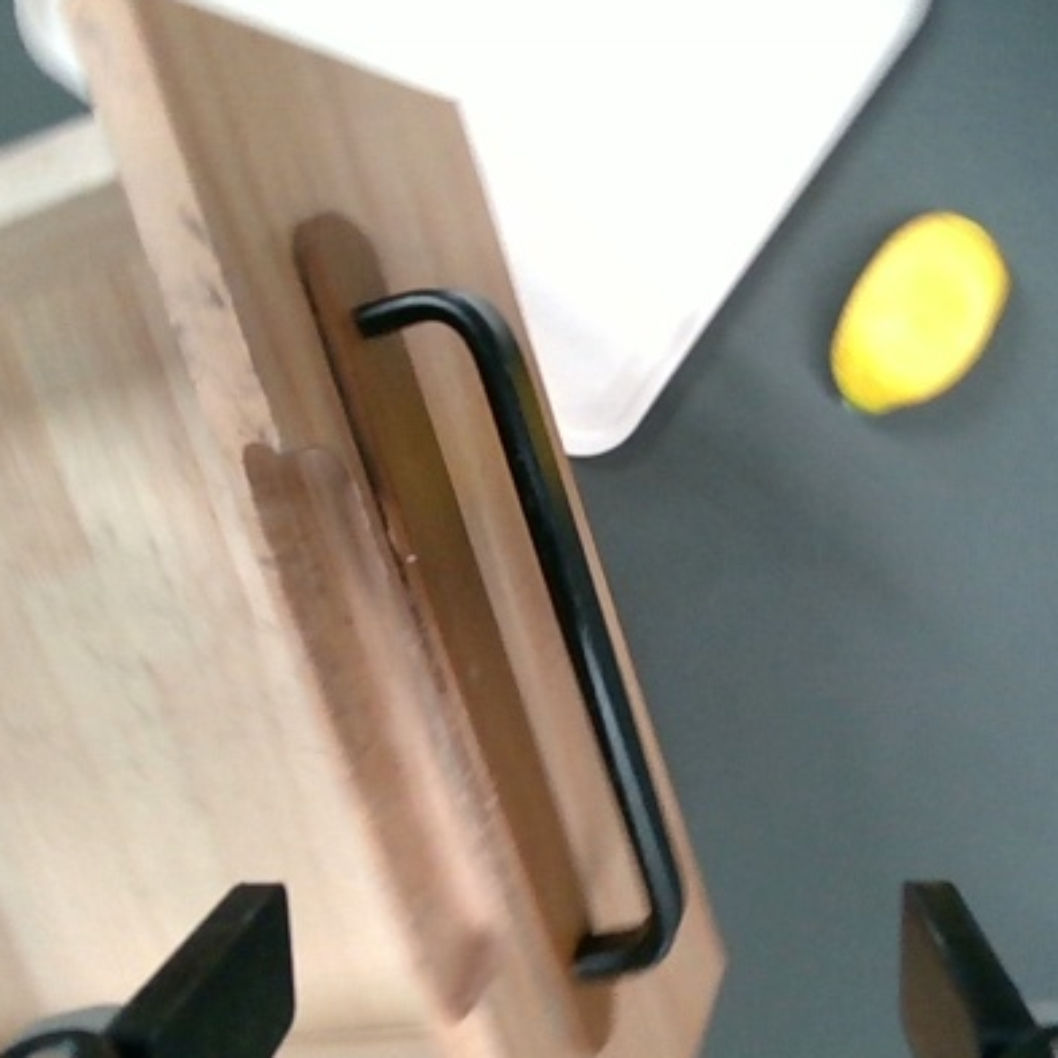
What's the z-distance of the black handle seen at (633,948) from the camera? A rough figure will do.

10 inches

Tell me the actual length of the yellow lemon. A rough figure will do.

3 inches

To grasp the yellow lemon, what opening width is needed? A rough figure will do.

2 inches

How far apart are the yellow lemon seen at (927,300) and the black handle seen at (633,948) in real space, point to point? A rough figure will do.

11 inches

